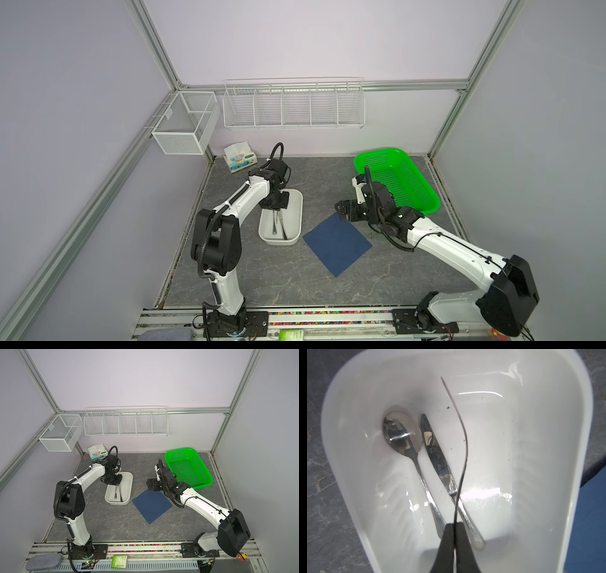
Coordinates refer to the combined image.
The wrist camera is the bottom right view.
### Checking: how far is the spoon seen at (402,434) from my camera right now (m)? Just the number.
0.121

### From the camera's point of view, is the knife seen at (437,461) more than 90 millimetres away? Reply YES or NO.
YES

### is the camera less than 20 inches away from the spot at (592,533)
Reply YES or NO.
YES

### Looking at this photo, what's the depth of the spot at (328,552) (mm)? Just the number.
172

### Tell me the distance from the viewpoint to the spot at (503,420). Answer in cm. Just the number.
14.1

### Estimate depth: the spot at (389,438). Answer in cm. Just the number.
12.2

